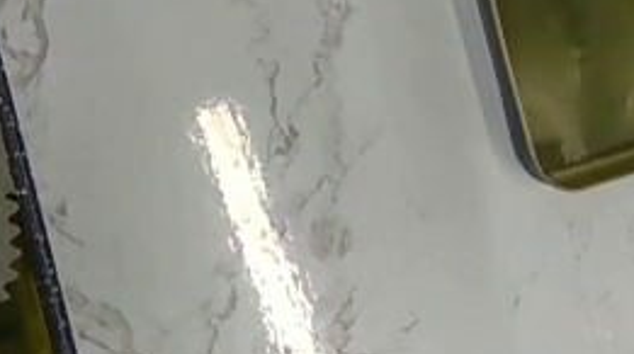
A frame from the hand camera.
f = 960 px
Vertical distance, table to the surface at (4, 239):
30 mm
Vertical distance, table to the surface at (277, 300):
0 mm
